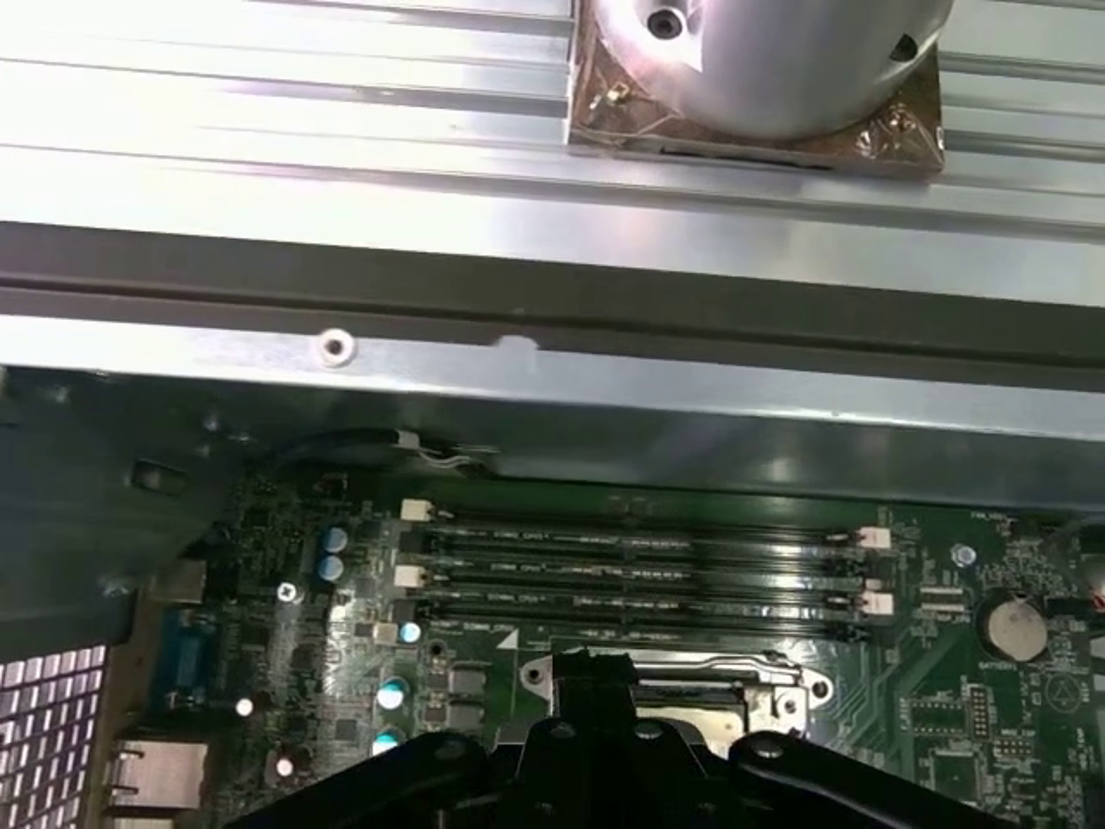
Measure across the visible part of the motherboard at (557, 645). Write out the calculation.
Real span ≈ 31.0 cm
Endpoints: (165, 645), (1090, 647)
Span in pixels = √((1090 - 165)² + (647 - 645)²) = 925 px
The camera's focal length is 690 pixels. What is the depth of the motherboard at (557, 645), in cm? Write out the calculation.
Depth = focal length · real span / span in pixels = 690 · 31.0 / 925 = 23.1 cm
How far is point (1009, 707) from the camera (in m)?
0.23
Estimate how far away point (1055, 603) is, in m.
0.23
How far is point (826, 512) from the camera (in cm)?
23.9
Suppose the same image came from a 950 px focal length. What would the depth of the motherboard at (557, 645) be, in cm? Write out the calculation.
Depth = focal length · real span / span in pixels = 950 · 31.0 / 925 = 31.8 cm
